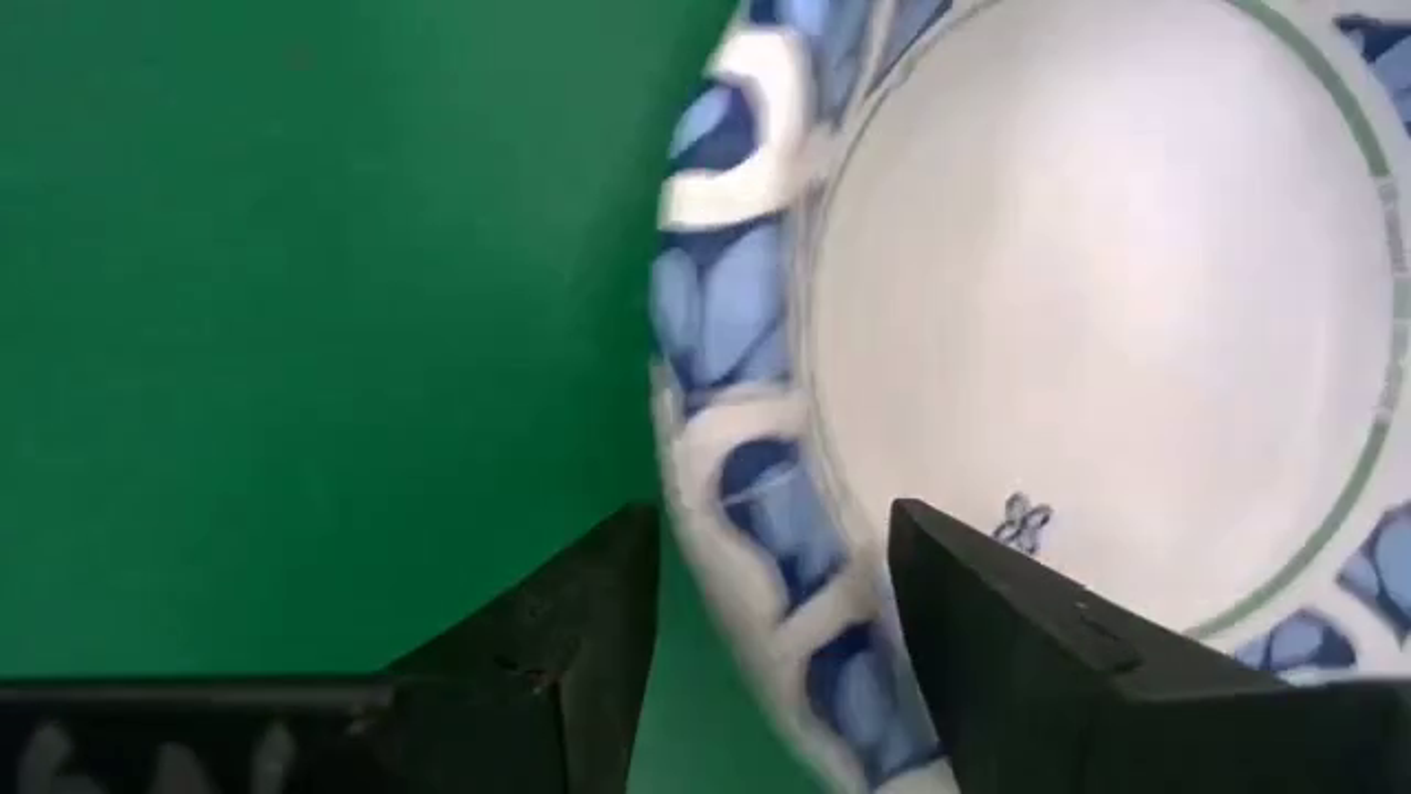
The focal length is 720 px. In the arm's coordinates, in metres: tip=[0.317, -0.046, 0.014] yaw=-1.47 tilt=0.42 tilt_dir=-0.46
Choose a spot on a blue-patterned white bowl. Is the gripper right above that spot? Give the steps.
Blue-patterned white bowl: at (1030, 283)
Where the gripper would land: (777, 528)
Offset right in the image ≈ 0.049 m
Offset up in the image ≈ 0.040 m
Image right, in the arm's axes = (cos(yaw), sin(yaw)) = (cos(-1.47), sin(-1.47)) = (0.101, -0.995)
Image up, in the arm's axes = (-sin(yaw), cos(yaw)) = (0.995, 0.101)
Move = offset right * image right + offset up * image up = 0.049 * (0.101, -0.995) + 0.040 * (0.995, 0.101) = (0.045, -0.045) m
New position = tip + move = (0.317, -0.046) + (0.045, -0.045) = (0.362, -0.091) m
Length of the move = sqrt(0.045^2 + (-0.045)^2) = 0.064 m
Lined up (within 0.02 m)? 0.064 >= 0.02, so no
